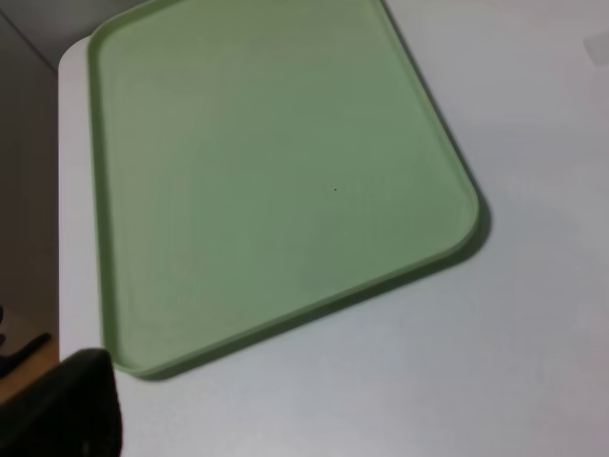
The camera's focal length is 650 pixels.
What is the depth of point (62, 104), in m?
0.602
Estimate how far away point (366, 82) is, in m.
0.498
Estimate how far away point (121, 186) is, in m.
0.520
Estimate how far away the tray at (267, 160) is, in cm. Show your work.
Physical size ≈ 26.6 cm
Edges: (95, 213), (420, 83)
Size in the image = √((420 − 95)² + (213 − 83)²) = 350 px
Depth = focal length × physical size / size in the image = 650 × 26.6 / 350 = 49.4 cm
